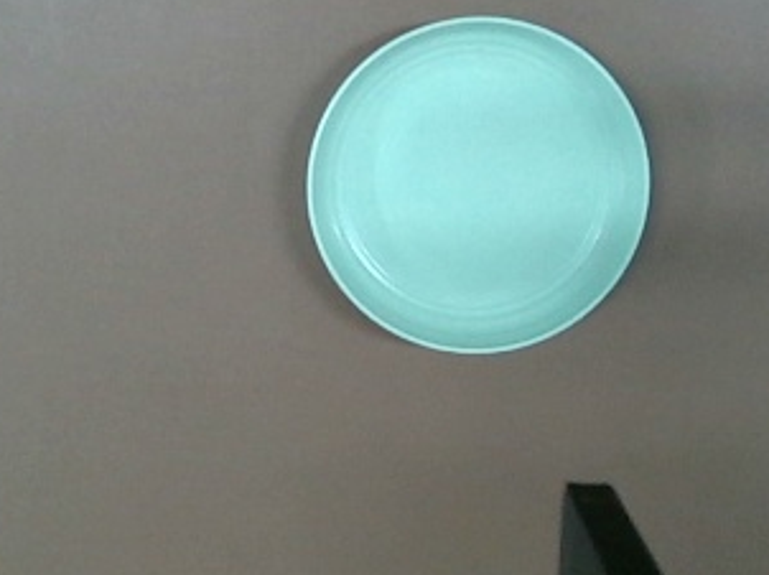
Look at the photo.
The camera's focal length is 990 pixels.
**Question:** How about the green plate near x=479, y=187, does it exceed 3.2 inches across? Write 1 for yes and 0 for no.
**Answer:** 1

